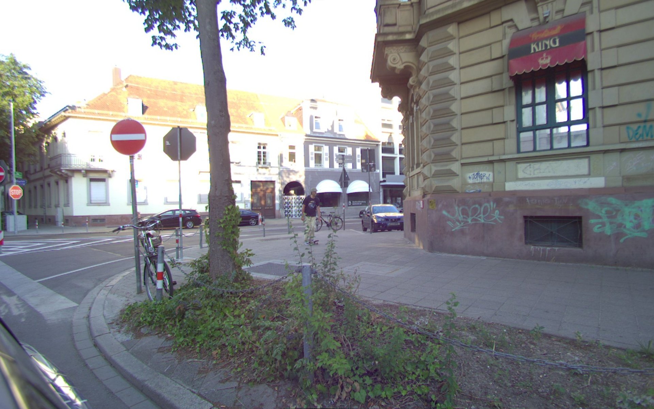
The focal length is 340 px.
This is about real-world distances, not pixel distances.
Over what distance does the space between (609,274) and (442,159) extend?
349 centimetres

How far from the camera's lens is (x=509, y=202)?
659cm

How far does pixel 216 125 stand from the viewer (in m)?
4.56

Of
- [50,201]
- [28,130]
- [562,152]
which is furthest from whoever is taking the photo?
[50,201]

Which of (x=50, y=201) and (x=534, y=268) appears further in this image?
(x=50, y=201)

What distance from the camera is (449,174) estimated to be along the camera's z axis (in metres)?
7.40

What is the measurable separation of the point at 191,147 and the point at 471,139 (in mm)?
7007

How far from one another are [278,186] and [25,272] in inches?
1016

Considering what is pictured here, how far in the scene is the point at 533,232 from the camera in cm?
651

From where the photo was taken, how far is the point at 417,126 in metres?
9.45

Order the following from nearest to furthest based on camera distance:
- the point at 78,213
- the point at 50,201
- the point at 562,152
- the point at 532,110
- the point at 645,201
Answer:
the point at 645,201 → the point at 562,152 → the point at 532,110 → the point at 78,213 → the point at 50,201

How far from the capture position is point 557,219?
6246 mm

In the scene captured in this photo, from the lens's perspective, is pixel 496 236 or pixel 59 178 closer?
pixel 496 236

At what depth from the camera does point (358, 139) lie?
3806 centimetres

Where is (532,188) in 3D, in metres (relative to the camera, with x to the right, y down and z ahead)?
(4.00, -0.27, 6.45)

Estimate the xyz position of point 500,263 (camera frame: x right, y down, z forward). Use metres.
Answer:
(3.24, 1.07, 6.16)

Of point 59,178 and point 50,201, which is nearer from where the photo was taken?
point 59,178

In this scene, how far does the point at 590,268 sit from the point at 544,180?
1656 millimetres

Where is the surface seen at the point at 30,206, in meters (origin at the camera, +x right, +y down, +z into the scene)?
(-30.90, 0.30, 36.06)

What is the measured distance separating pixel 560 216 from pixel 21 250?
692 inches

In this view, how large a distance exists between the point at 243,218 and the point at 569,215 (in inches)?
227

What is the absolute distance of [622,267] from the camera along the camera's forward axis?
5.49m

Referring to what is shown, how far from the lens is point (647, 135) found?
5.49 m
